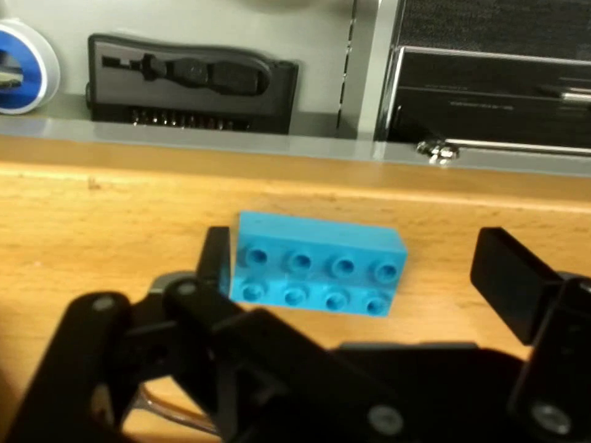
Input: Out of the spot at pixel [553, 225] and the black tool case seen at [193, 80], which one is the farther away?
Output: the black tool case seen at [193, 80]
Input: The spot at pixel [449, 151]: how much farther than the spot at pixel [169, 213]? Roughly is fine.
Output: 5 centimeters
Input: Can you tell me which is farther away, the spot at pixel [514, 415] or the spot at pixel [18, 250]?
Output: the spot at pixel [18, 250]
Input: depth from camera for the spot at pixel [231, 138]
Roughly is fine.
Output: 23 centimeters
Input: Along the viewing direction, how far away is the spot at pixel [120, 250]? Roughly is fine.
Output: 19 centimeters
